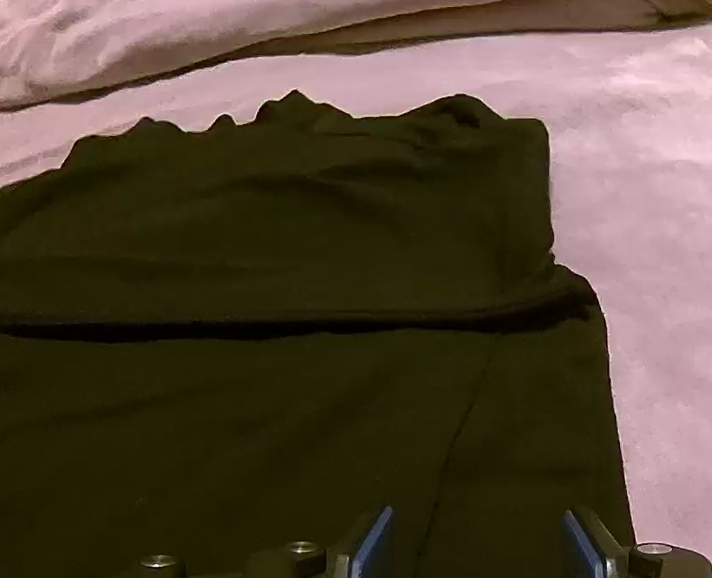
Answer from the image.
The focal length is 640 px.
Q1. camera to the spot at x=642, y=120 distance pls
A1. The range from the camera to the spot at x=642, y=120 is 15.3 inches.

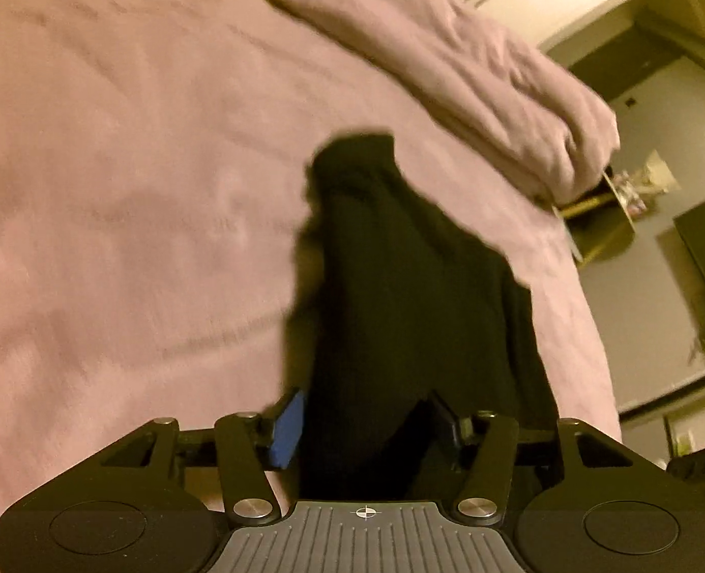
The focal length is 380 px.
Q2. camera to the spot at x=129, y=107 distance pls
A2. The range from the camera to the spot at x=129, y=107 is 7.9 inches.

